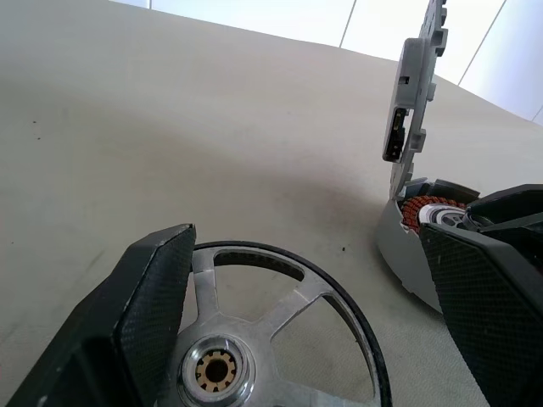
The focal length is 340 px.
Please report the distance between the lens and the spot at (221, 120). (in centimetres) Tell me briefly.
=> Its depth is about 27.8cm.
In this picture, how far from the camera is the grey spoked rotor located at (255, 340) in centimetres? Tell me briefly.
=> Its depth is about 8.6cm.
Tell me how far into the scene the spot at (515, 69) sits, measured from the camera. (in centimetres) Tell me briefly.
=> 84.8cm, roughly.
